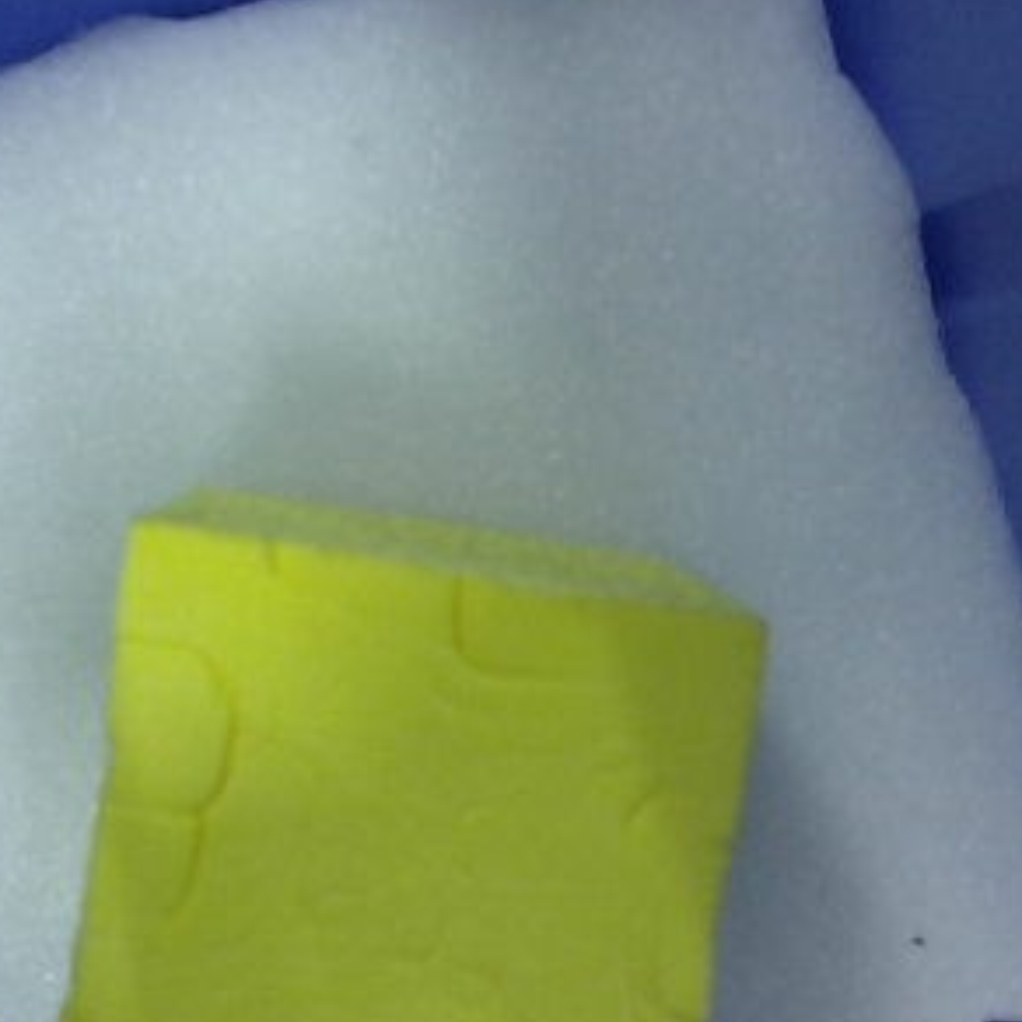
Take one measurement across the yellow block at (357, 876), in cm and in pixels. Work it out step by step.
True span ≈ 6.0 cm
Edge pixels: (96, 837), (716, 930)
Apparent span = √((716 - 96)² + (930 - 837)²) = 627 px
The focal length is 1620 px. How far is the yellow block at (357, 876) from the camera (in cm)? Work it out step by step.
Distance from the camera = focal length · true span / apparent span = 1620 · 6.0 / 627 = 15.5 cm
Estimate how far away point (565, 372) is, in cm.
21.5
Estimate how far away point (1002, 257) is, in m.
0.191
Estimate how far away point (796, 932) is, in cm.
21.6
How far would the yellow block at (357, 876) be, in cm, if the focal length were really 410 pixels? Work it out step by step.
Distance from the camera = focal length · true span / apparent span = 410 · 6.0 / 627 = 3.9 cm
